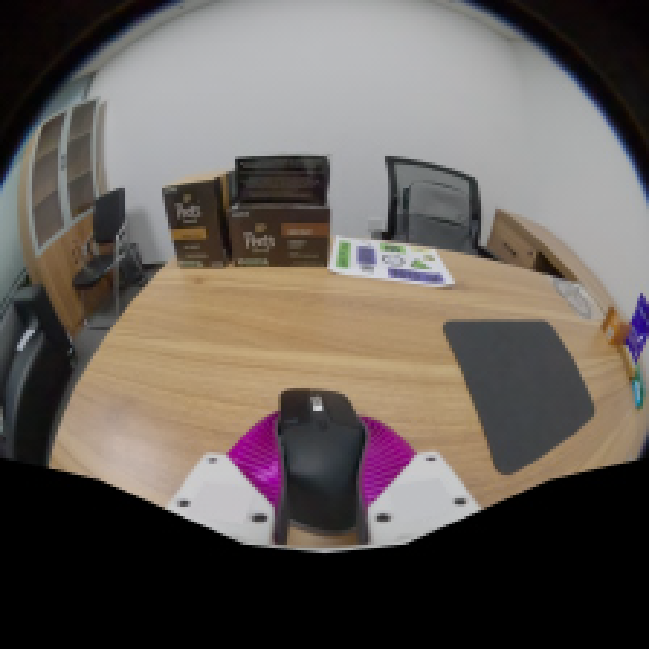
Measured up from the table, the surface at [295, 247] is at 3cm.
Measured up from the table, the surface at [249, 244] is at 4cm.
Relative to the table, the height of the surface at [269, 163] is 16cm.
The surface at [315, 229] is 6cm above the table.
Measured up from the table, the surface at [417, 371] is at 0cm.
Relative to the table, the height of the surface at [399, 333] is 0cm.
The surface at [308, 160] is 16cm above the table.
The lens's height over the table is 20cm.
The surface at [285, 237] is 5cm above the table.
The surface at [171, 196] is 13cm above the table.
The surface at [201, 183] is 14cm above the table.
